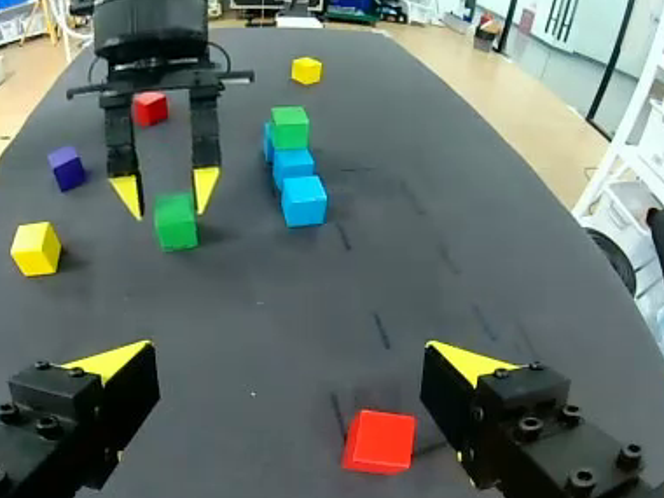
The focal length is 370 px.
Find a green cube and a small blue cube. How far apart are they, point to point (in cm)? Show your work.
Green cube: at (177, 231), depth ≈ 26.3 cm
Small blue cube: at (304, 196), depth ≈ 29.1 cm
Difference in the image plane ≈ 9.8 cm
Depth difference = 29.1 − 26.3 = 2.8 cm
Straight-line distance = √(difference in the image plane² + depth difference²) = √(9.8² + 2.8²) = 10.2 cm
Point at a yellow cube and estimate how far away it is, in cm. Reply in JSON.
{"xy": [37, 247], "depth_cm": 22.1}
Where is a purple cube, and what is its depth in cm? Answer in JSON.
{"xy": [69, 170], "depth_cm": 30.3}
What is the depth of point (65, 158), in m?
0.299
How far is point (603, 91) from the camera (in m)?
2.461
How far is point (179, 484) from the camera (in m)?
0.155
